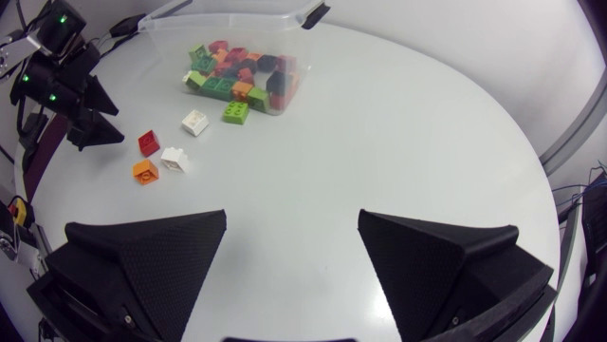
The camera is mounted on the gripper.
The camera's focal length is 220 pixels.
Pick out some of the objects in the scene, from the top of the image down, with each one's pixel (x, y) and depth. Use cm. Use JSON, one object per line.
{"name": "red toy brick", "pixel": [214, 47], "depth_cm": 25.2}
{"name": "lime green toy brick", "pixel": [196, 52], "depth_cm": 27.1}
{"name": "clear plastic bin", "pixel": [256, 53], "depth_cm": 24.5}
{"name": "red toy brick", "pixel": [236, 54], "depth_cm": 25.6}
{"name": "orange toy brick", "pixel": [220, 56], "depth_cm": 26.7}
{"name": "red toy brick", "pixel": [285, 64], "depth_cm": 25.3}
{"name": "lime green toy brick", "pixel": [206, 65], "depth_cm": 29.3}
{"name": "orange toy brick", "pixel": [246, 75], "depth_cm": 29.0}
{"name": "lime green toy brick", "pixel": [194, 80], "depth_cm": 33.8}
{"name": "lime green toy brick", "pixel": [215, 87], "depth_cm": 34.1}
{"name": "orange toy brick", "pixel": [240, 89], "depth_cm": 32.1}
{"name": "lime green toy brick", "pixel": [258, 99], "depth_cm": 32.6}
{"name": "lime green toy brick", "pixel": [236, 112], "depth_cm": 32.1}
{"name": "white toy brick", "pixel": [195, 122], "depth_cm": 31.6}
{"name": "red toy brick", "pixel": [148, 142], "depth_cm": 29.6}
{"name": "white toy brick", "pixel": [175, 160], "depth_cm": 26.7}
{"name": "orange toy brick", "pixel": [145, 172], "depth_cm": 26.4}

